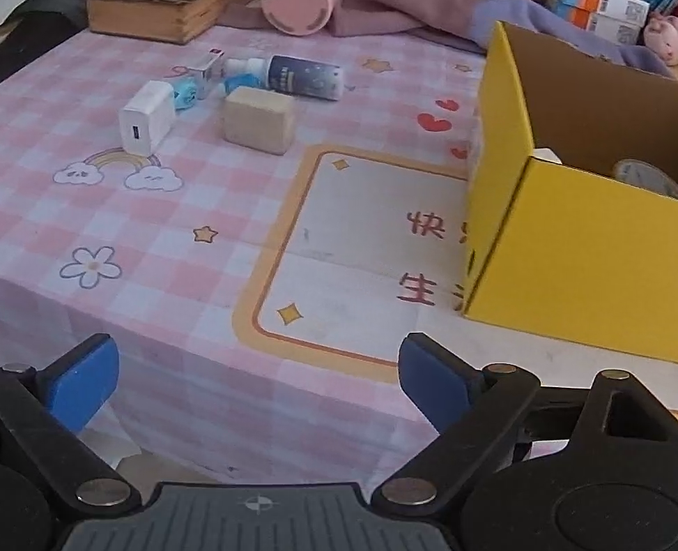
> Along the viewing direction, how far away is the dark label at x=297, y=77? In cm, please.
46.5 centimetres
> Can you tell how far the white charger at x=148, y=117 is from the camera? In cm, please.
36.4 centimetres
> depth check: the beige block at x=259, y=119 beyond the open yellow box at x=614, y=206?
Yes
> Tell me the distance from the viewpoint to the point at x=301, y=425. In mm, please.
288 millimetres
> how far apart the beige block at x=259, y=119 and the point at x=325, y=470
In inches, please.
10.4 inches
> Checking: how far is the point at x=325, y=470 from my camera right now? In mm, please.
314 millimetres
